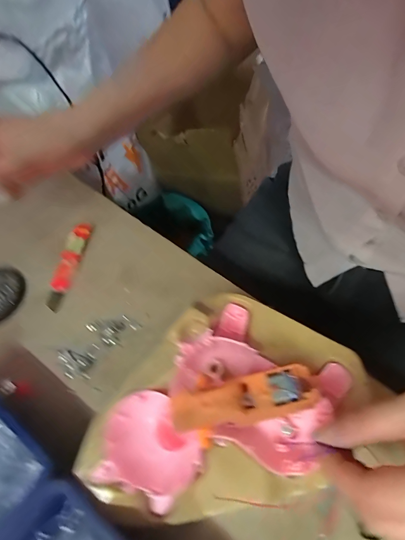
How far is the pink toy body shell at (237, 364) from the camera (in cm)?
23.3
